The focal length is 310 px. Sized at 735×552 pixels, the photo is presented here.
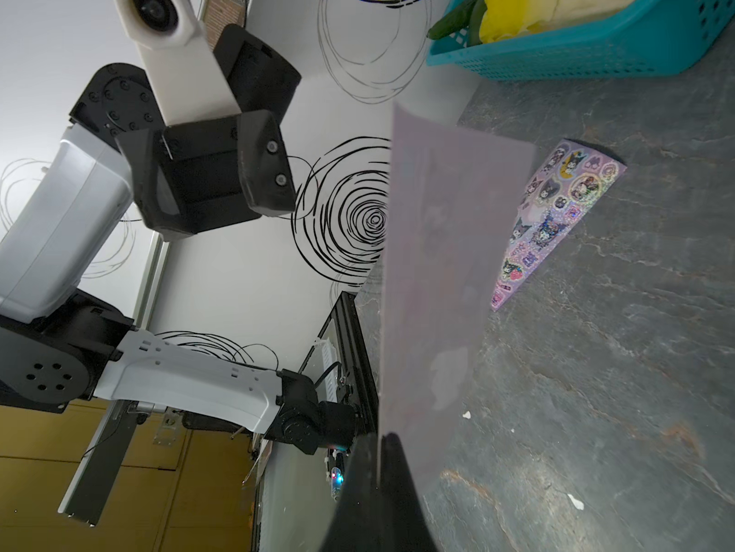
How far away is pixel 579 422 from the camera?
234 mm

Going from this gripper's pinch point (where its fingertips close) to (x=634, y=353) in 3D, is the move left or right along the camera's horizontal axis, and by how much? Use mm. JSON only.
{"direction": "right", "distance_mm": 190}

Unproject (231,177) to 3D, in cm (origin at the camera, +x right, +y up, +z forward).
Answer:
(-9.9, 6.6, 22.6)

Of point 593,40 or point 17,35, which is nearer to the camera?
point 593,40

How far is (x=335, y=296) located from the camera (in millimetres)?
757

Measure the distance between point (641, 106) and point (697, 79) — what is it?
35mm

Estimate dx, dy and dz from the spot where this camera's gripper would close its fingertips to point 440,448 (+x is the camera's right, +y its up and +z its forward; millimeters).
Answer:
(27, -16, 31)

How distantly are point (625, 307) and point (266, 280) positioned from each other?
637 mm

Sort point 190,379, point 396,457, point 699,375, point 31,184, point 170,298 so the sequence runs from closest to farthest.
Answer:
1. point 396,457
2. point 699,375
3. point 190,379
4. point 31,184
5. point 170,298

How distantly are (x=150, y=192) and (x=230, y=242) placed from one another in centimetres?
51.4

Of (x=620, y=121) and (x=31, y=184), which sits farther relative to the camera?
(x=31, y=184)

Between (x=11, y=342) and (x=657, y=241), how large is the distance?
546 millimetres

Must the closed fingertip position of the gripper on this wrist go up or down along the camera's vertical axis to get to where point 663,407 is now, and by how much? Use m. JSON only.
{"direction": "down", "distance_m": 0.030}

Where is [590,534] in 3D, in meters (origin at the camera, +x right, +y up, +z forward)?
(0.154, -0.166, 0.208)

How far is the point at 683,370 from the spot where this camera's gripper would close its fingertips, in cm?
22.2

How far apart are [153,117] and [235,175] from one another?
3.67 inches

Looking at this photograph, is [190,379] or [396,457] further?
[190,379]

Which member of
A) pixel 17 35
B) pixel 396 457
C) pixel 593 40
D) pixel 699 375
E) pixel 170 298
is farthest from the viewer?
pixel 170 298

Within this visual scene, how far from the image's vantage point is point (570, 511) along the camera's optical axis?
22.3cm

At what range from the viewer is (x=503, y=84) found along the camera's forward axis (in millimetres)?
450

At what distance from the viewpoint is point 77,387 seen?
320mm

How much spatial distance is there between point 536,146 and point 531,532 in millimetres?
360

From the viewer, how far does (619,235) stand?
0.818ft

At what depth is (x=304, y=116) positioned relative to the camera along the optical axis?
558mm

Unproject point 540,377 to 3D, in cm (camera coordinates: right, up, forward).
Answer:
(15.5, -8.5, 27.1)

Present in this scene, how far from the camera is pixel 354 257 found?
71.5cm

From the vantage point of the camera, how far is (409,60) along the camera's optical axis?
54.2 cm
